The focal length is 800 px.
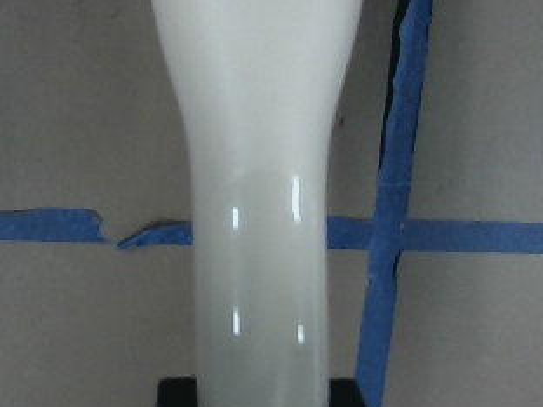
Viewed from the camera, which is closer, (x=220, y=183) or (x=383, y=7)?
(x=220, y=183)

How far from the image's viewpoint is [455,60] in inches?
8.96

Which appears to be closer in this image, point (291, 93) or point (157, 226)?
point (291, 93)

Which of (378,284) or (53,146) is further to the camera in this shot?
(378,284)

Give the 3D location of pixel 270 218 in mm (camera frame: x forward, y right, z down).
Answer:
(137, 0, 2)

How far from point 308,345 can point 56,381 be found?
0.401ft

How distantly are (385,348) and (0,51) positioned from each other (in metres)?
0.14

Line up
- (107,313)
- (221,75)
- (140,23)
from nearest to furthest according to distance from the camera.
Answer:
(221,75), (140,23), (107,313)

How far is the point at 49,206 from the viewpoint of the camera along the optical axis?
0.22 metres

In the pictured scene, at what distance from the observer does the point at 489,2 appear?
224 millimetres

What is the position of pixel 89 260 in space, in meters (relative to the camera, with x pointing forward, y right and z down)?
(0.229, -0.052, 0.016)

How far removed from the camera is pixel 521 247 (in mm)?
250

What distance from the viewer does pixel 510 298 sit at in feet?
0.84

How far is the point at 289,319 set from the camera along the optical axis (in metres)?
0.14

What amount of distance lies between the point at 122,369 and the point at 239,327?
112 mm

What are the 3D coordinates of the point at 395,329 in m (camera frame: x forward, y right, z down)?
(0.252, 0.037, 0.038)

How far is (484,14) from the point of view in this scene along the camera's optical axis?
0.739 feet

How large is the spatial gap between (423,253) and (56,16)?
0.414 feet

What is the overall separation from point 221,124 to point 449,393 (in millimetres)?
159

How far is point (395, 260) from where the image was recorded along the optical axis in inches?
9.61

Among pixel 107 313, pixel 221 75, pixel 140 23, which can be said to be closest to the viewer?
pixel 221 75

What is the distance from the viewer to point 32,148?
0.708 feet

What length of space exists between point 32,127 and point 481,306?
0.14m
